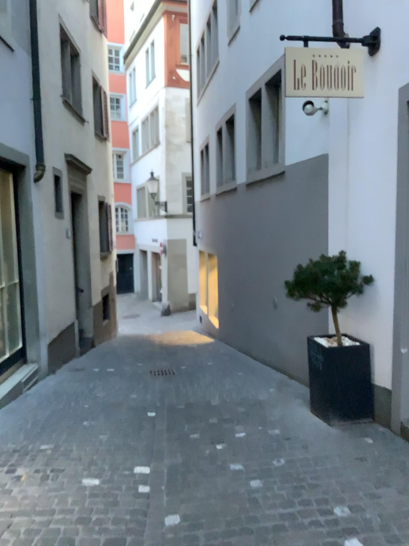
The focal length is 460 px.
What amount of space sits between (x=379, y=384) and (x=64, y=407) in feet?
10.2

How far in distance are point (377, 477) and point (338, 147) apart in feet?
9.79

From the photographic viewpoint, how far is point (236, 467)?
3.23m

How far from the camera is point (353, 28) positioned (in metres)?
4.17

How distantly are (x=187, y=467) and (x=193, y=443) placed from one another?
0.48 m

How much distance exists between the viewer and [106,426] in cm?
420

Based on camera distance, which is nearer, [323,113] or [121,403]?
[323,113]

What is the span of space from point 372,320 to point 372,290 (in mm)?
266

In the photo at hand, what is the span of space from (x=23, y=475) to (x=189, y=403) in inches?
84.8

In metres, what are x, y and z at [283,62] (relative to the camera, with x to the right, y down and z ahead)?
(0.67, -1.72, 3.84)

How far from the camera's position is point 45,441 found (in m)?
3.77

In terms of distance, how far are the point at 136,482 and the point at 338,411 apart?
1.94 meters

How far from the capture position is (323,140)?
14.4 feet

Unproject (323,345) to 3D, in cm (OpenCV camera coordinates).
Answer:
(112, 73, 426)

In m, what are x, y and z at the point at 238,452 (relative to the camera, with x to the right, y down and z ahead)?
(0.27, 1.42, 3.52)

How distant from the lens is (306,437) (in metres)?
3.76

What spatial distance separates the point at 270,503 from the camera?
2689 mm

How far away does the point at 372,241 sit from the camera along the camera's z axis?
159 inches

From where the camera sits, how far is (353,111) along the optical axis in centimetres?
428
